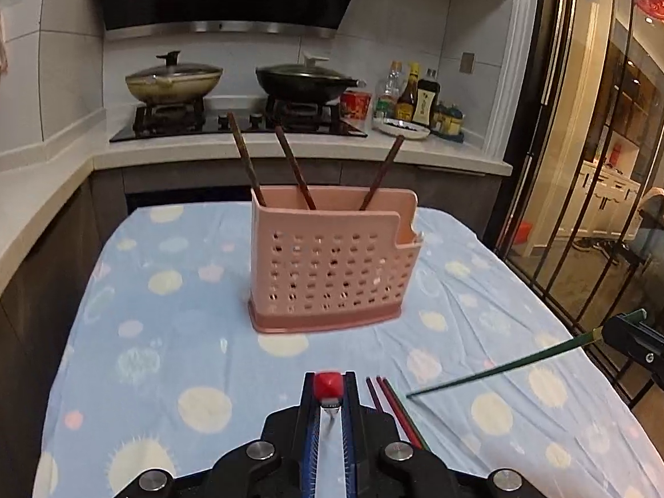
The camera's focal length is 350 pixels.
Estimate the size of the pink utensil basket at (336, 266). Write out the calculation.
Real span ≈ 15.9 cm
Edges: (335, 186), (335, 329)
Span in pixels = 329 - 186 = 143 px
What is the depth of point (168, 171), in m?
0.782
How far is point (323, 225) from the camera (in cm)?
31.4
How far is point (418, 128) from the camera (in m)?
1.132
